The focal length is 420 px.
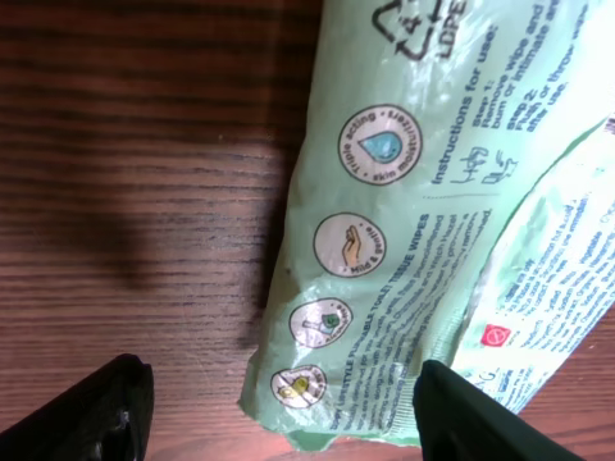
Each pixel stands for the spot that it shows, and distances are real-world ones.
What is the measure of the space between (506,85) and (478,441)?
57 mm

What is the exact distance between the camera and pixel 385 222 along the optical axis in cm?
7.1

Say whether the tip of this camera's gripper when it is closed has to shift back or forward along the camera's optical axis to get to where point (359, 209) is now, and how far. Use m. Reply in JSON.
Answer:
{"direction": "back", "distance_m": 0.025}

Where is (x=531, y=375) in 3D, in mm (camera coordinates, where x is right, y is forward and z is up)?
(54, 103, -35)

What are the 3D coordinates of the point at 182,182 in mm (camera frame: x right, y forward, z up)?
(-28, 90, 11)

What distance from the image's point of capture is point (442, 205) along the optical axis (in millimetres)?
72

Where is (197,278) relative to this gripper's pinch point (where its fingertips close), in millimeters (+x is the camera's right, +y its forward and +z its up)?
(-21, 10, 22)

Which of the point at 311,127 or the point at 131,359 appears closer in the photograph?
the point at 311,127

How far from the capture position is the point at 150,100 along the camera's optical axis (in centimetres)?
8.0

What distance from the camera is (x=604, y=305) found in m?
0.094

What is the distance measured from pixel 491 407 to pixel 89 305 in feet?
0.311

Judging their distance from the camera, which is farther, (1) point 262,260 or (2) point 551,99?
(1) point 262,260

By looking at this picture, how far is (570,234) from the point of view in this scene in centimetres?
8.3

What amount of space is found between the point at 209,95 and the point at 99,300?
61 mm

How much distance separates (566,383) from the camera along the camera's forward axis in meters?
0.150

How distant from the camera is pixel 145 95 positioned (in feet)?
0.260

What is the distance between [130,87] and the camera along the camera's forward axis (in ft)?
0.256

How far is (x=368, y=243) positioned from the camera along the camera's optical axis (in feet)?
0.241

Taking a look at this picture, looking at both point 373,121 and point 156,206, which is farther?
point 156,206

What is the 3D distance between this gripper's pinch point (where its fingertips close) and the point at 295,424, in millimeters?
12

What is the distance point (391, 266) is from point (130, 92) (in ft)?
0.196

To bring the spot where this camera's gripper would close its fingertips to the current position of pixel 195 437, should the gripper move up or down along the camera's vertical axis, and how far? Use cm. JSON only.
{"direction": "down", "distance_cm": 3.8}

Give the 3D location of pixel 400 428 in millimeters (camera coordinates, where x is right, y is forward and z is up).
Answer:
(22, 102, -48)

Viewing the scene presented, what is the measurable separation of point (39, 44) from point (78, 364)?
87mm

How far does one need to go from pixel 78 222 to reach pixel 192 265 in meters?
0.028
